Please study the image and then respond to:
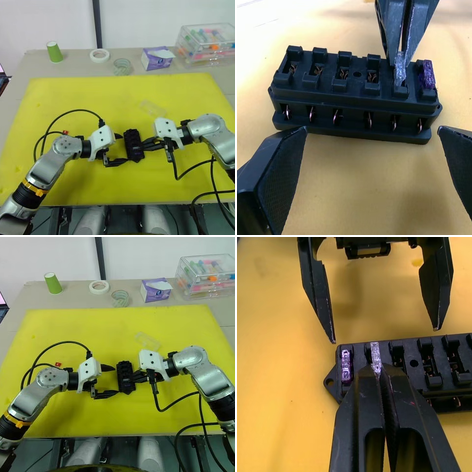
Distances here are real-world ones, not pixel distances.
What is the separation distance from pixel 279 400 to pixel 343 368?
0.176ft

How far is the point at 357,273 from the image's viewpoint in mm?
183

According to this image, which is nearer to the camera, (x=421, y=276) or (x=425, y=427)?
(x=425, y=427)

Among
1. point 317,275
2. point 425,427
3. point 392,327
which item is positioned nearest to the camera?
point 425,427

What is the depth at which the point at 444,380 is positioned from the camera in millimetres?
106

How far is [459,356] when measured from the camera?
111 millimetres

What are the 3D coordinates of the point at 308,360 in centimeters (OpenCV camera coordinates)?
(-3.4, 0.4, 14.3)

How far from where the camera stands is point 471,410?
0.115 meters

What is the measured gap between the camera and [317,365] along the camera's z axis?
141 mm

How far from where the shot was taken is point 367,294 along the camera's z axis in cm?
17.2

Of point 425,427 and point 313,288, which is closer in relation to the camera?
point 425,427

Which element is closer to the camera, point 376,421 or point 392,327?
point 376,421

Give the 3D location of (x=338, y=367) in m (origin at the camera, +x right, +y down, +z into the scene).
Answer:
(-0.010, 0.008, 0.116)

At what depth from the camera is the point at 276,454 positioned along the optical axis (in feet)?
0.380

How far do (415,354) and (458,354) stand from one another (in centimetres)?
2.5

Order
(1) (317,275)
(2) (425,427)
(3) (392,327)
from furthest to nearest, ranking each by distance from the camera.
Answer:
(3) (392,327)
(1) (317,275)
(2) (425,427)

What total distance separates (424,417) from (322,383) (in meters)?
0.086

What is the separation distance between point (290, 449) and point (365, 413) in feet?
0.260

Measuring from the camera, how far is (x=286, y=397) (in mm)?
131

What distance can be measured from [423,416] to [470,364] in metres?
0.065

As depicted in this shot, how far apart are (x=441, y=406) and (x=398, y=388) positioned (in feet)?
0.201

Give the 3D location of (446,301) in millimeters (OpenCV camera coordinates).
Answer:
(63, -36, 129)

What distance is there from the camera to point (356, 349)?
0.119 metres
